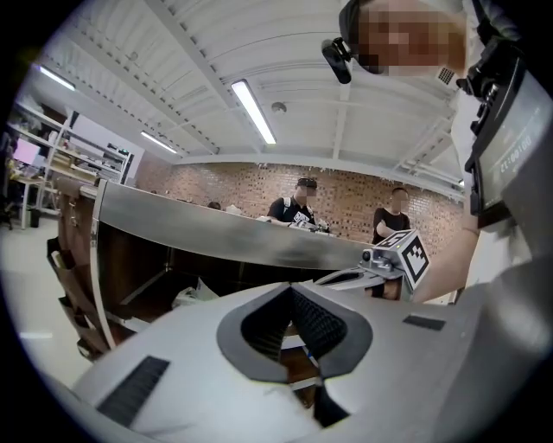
Input: the depth at pixel (183, 234)?
A. 0.11 m
B. 0.18 m
Output: B. 0.18 m
Input: the depth at the red brick wall @ (260, 186)?
A. 1.17 m
B. 2.46 m
Output: B. 2.46 m
Input: the depth at pixel (299, 170)?
A. 4.62 m
B. 2.37 m
C. 9.02 m
D. 17.60 m
Output: B. 2.37 m
